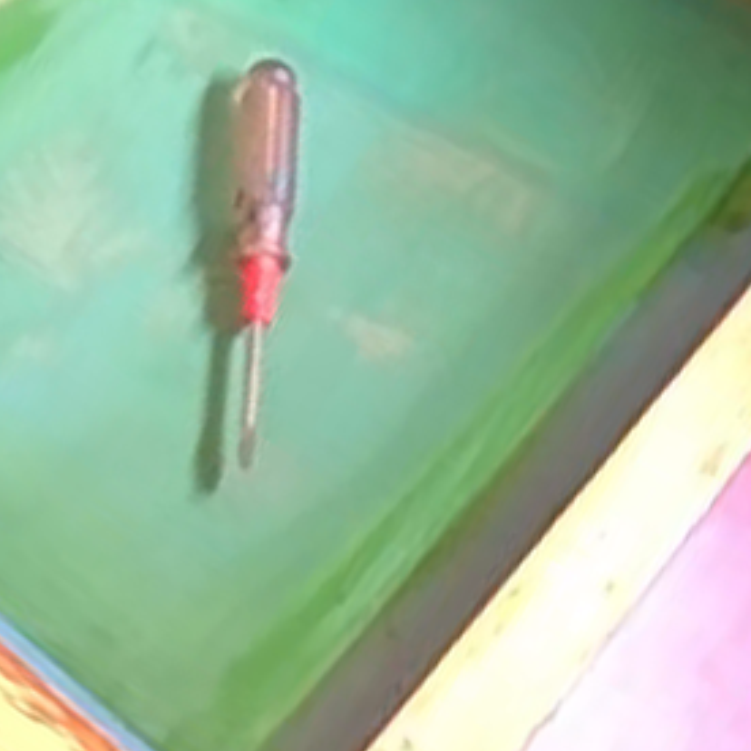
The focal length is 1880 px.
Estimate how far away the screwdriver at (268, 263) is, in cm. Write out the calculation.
Edges: (252, 64), (252, 462)
Real size parallel to the image plane ≈ 14.4 cm
Size in pixels = 462 - 64 = 398 px
Distance = focal length * real size / size in pixels = 1880 * 14.4 / 398 = 68.0 cm
